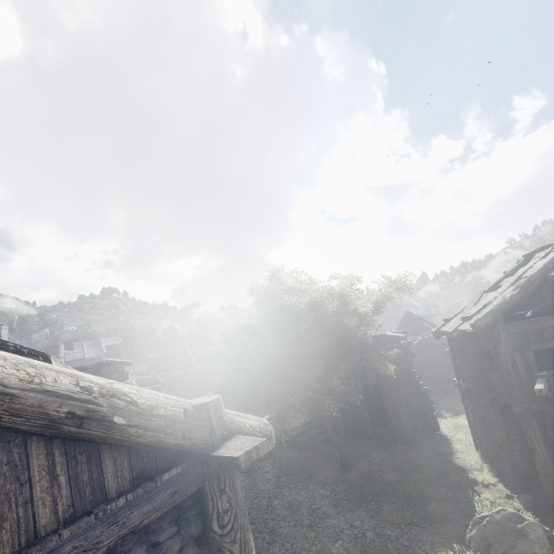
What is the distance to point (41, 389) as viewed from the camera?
2.18 m

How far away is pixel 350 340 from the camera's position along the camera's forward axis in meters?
14.1

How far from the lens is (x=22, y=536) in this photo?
1.98m

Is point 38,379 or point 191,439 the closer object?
point 38,379

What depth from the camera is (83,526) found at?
85.2 inches

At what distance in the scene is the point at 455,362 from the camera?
15.1m

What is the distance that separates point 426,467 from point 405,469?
1055mm

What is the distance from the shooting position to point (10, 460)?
2.06 metres

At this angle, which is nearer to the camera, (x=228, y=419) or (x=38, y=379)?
(x=38, y=379)

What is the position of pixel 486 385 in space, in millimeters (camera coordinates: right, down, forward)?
(9372, 4850, 12367)

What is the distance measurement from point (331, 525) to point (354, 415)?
33.4 feet

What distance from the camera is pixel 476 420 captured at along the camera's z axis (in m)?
13.7

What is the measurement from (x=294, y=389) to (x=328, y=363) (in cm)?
332

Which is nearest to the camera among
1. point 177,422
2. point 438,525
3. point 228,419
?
point 177,422

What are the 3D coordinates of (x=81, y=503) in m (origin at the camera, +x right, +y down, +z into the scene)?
(-1.60, 1.86, 2.28)

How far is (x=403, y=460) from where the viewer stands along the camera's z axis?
15.1 m

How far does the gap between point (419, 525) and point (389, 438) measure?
28.2 ft

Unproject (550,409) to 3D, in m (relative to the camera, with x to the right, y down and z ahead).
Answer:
(8.28, 4.02, 8.38)

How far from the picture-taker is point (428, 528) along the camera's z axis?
9836mm

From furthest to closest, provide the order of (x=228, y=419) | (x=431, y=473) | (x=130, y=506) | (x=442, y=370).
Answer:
1. (x=442, y=370)
2. (x=431, y=473)
3. (x=228, y=419)
4. (x=130, y=506)

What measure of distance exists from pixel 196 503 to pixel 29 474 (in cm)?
162

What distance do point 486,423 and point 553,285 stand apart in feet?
26.9
